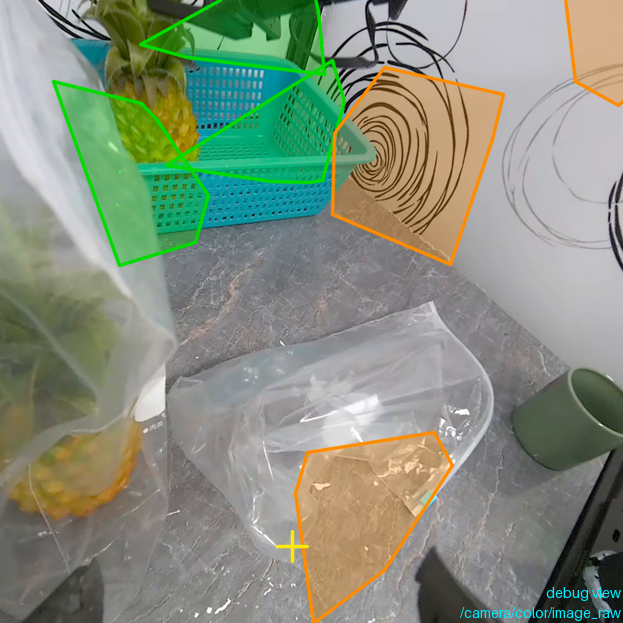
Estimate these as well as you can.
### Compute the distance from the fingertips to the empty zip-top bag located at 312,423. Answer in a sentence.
The fingertips are 309 millimeters from the empty zip-top bag located at 312,423.

